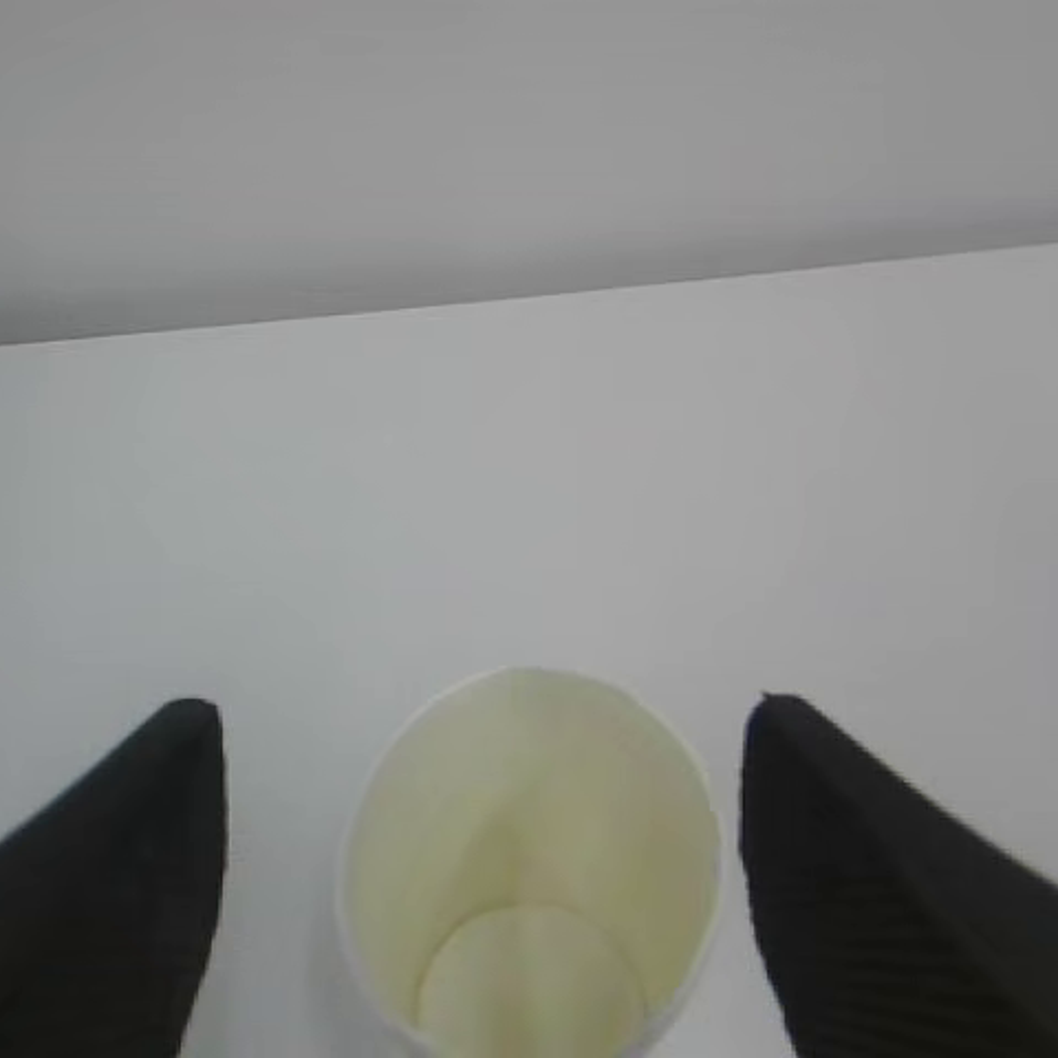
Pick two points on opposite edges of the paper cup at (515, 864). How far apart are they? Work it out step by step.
Actual size ≈ 6.4 cm
Edge pixels: (340, 864), (719, 864)
Size in the image = 719 − 340 = 379 px
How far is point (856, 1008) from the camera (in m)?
0.09
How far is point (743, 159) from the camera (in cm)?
45.4
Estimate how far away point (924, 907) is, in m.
0.08
